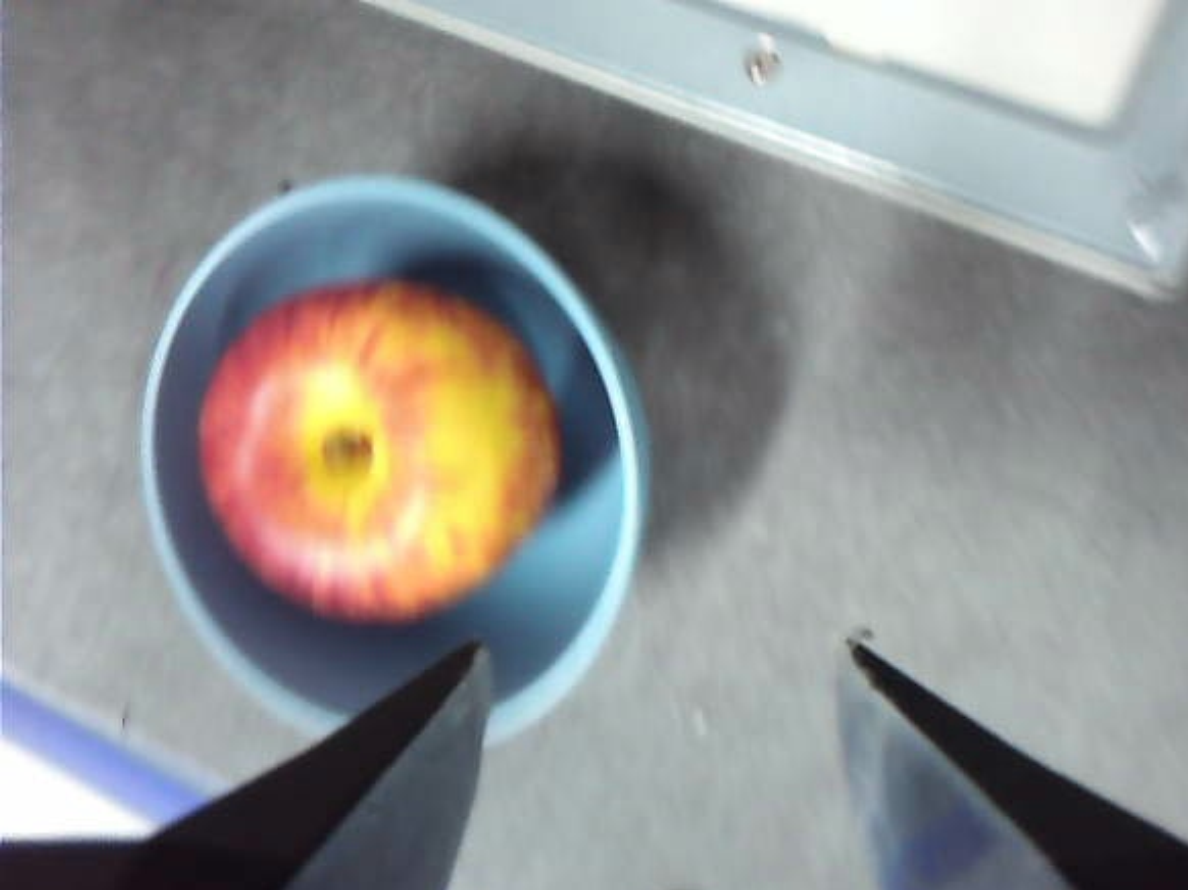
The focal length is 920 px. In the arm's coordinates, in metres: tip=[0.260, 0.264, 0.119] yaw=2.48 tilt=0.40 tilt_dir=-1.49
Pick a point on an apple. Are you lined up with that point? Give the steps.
Apple: at (382, 443)
Where the gripper would land: (779, 559)
Offset right in the image ≈ -0.072 m
Offset up in the image ≈ 0.029 m
Image right, in the arm's axes = (cos(yaw), sin(yaw)) = (cos(2.48), sin(2.48)) = (-0.789, 0.614)
Image up, in the arm's axes = (-sin(yaw), cos(yaw)) = (-0.614, -0.789)
Move = offset right × image right + offset up × image up = -0.072 × (-0.789, 0.614) + 0.029 × (-0.614, -0.789) = (0.039, -0.067) m
New position = tip + move = (0.260, 0.264) + (0.039, -0.067) = (0.299, 0.197) m
Length of the move = √(0.039² + (-0.067)²) = 0.078 m
Lined up (within 0.02 m)? 0.078 ≥ 0.02, so no
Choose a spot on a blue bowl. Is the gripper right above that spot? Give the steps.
Blue bowl: at (541, 617)
Where the gripper would land: (779, 559)
Offset right in the image ≈ -0.054 m
Offset up in the image ≈ -0.014 m
Image right, in the arm's axes = (cos(yaw), sin(yaw)) = (cos(2.48), sin(2.48)) = (-0.789, 0.614)
Image up, in the arm's axes = (-sin(yaw), cos(yaw)) = (-0.614, -0.789)
Move = offset right × image right + offset up × image up = -0.054 × (-0.789, 0.614) + (-0.014) × (-0.614, -0.789) = (0.051, -0.022) m
New position = tip + move = (0.260, 0.264) + (0.051, -0.022) = (0.311, 0.242) m
Length of the move = √(0.051² + (-0.022)²) = 0.056 m
Lined up (within 0.02 m)? 0.056 ≥ 0.02, so no
